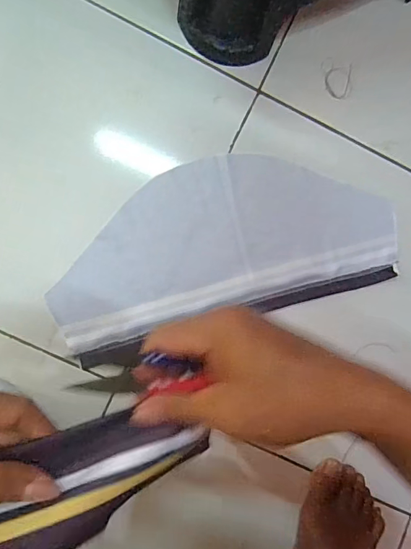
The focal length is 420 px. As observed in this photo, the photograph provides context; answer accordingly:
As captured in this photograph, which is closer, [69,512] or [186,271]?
[69,512]

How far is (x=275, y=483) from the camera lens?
515mm

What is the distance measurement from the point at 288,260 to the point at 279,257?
0.012 m

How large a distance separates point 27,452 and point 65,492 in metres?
0.033

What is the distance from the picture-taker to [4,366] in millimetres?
477

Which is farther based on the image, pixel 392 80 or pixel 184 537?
pixel 392 80

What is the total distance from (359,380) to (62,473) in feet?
0.583

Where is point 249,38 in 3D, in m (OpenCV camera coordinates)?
(0.054, -0.288, 0.511)

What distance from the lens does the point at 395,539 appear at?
1.713 feet

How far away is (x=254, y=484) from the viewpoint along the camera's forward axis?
51.7 cm

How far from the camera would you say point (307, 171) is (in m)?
0.541

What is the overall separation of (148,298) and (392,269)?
0.309 metres

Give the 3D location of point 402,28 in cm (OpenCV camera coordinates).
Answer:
(26.8, -33.3, 56.9)

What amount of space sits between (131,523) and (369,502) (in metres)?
0.285

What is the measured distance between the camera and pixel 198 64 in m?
0.529

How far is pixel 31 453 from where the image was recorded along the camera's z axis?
0.793ft

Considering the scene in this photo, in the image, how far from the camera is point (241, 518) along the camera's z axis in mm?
515

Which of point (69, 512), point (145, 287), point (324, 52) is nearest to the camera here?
point (69, 512)

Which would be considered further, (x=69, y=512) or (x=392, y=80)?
(x=392, y=80)

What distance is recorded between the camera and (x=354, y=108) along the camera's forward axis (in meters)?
0.559

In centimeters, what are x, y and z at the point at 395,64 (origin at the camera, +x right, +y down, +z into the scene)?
(26.0, -28.7, 57.3)

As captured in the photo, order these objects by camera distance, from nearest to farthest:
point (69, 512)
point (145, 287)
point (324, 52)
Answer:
1. point (69, 512)
2. point (145, 287)
3. point (324, 52)

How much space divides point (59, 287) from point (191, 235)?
16.8 cm
